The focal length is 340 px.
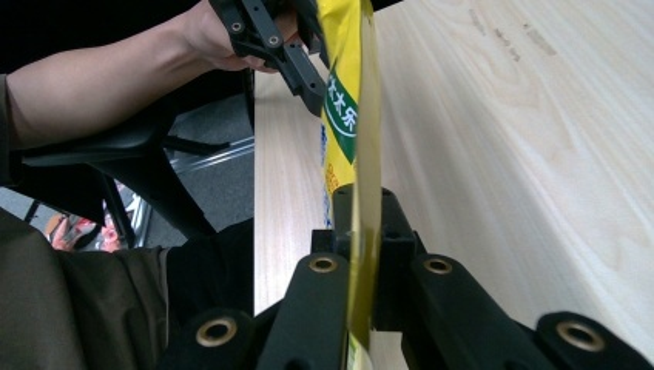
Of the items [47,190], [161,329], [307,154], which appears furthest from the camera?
[47,190]

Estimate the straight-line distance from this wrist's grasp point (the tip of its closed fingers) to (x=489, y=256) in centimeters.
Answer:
15.2

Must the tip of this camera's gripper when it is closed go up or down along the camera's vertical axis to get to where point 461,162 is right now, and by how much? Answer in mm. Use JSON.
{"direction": "up", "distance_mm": 24}

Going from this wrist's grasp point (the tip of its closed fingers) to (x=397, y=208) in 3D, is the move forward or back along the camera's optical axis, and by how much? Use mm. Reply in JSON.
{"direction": "back", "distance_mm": 22}

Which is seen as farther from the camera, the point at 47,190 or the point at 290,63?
the point at 47,190

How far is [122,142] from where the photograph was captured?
1.201ft

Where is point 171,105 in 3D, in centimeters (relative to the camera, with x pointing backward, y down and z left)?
(-39.5, -9.4, 18.3)

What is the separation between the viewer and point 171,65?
0.33 metres

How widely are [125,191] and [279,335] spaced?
161.6 centimetres

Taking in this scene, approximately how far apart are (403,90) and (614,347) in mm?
301

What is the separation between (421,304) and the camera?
6.5 cm

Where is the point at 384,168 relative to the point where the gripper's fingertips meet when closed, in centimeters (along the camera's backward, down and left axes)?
(-17.3, -2.0, -4.1)

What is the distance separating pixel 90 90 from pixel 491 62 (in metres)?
0.40

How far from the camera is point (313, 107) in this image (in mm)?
187

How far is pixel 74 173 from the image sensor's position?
1.15 meters

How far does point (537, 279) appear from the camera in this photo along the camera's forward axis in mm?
204

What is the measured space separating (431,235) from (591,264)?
94 millimetres

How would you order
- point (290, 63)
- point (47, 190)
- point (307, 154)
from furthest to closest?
point (47, 190) → point (307, 154) → point (290, 63)

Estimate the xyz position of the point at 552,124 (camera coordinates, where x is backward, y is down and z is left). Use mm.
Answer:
(-255, -47, -173)

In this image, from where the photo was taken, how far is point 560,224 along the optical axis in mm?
216

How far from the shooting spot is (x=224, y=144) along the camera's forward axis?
4.417 ft

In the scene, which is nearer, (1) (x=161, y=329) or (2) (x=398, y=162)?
(2) (x=398, y=162)

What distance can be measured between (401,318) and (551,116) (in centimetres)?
25.3

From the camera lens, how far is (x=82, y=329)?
312mm

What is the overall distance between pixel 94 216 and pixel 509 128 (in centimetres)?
139.7

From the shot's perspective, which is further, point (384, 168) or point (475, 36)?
point (475, 36)

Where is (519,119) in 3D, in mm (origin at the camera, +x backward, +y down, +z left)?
(-267, -52, -154)
